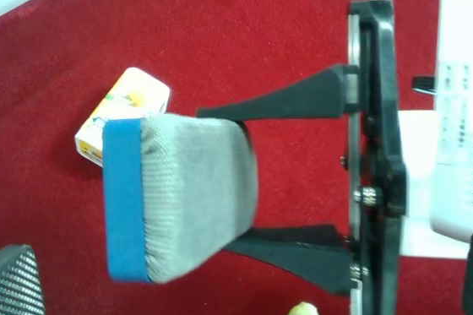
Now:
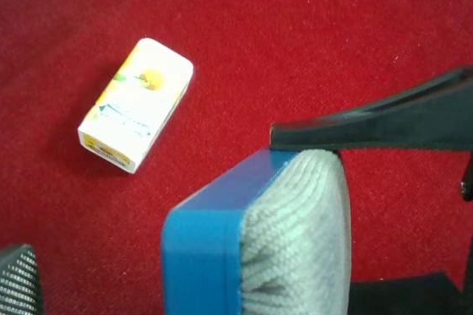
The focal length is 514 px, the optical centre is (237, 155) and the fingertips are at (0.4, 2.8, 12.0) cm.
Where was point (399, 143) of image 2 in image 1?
[274, 115]
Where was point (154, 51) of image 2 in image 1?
[138, 77]
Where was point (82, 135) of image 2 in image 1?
[78, 141]
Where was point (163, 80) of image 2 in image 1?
[144, 99]
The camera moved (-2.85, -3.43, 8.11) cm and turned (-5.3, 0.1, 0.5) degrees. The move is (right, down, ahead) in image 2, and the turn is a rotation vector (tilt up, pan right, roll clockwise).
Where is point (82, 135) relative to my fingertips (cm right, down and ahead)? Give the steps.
Same point in image 1: (78, 141)
Lens distortion: small
Without the rotation = (78, 141) rotated by (5.3, -0.1, -0.5) degrees = (76, 95)
Shift in y = 95 − 135 = -40 px
Pixels from centre = 95 − 155 = -60 px
Depth = (focal length × move down − pixels from centre × move ahead) / shift = (514 × (-3.43) − (-60) × 8.11) / (-40) = (-1763.02 − (-486.6)) / (-40) = -1276.42 / (-40) = 31.9 cm
Right of the camera = (x − centre x) × depth / focal length = (82 − 237) × 31.9 / 514 = -9.6 cm
Down from the camera = (y − centre y) × depth / focal length = (135 − 155) × 31.9 / 514 = -1.2 cm
Offset = (right, down, depth) − fingertips = (-9.6, -1.2, 31.9) − (0.4, 2.8, 12.0) = (-10.0, -4.0, 19.9) cm
Is that point where the fingertips would close? no
